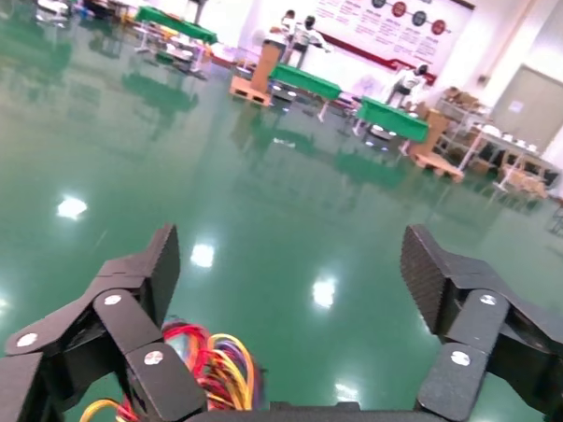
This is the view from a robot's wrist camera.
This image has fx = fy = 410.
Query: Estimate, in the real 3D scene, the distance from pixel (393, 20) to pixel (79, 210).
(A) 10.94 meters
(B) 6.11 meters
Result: (B) 6.11 meters
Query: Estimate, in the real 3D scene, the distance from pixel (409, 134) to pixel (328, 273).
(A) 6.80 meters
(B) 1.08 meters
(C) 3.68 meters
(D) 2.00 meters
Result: (C) 3.68 meters
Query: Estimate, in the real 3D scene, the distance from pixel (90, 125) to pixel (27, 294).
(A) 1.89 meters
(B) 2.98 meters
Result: (A) 1.89 meters
